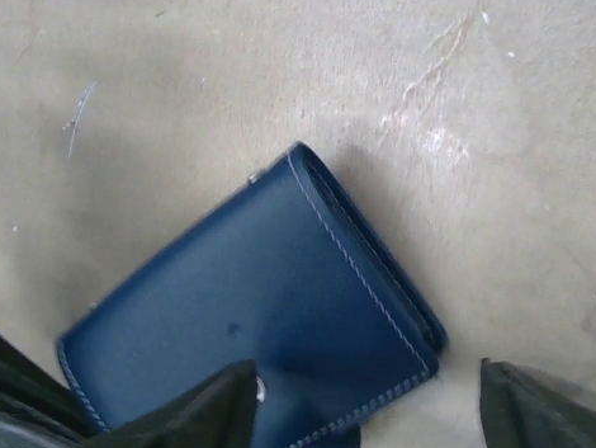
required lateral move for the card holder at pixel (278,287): left
